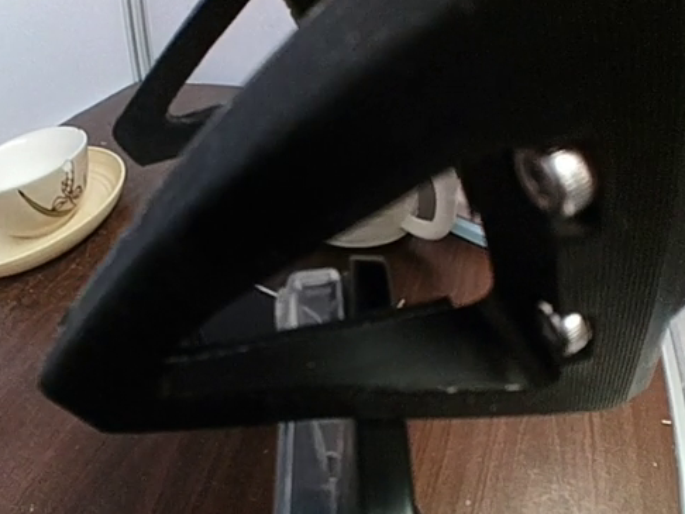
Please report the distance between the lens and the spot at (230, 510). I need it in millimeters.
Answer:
192 mm.
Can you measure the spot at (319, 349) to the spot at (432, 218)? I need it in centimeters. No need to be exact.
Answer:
28 cm.
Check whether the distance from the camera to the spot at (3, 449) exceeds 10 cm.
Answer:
Yes.
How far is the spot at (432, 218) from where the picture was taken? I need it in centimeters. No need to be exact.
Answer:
33 cm.
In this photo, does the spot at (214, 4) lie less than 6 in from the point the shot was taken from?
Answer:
Yes.
